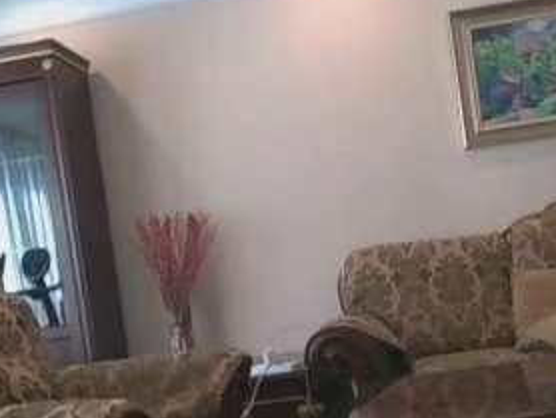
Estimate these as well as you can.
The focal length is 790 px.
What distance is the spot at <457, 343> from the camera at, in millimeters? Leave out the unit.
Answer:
3320
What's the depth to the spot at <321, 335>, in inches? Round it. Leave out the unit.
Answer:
113
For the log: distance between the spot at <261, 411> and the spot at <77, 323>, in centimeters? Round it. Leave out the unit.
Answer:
105
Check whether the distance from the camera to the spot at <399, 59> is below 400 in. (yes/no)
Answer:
Yes
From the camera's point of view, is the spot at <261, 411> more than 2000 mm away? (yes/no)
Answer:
Yes
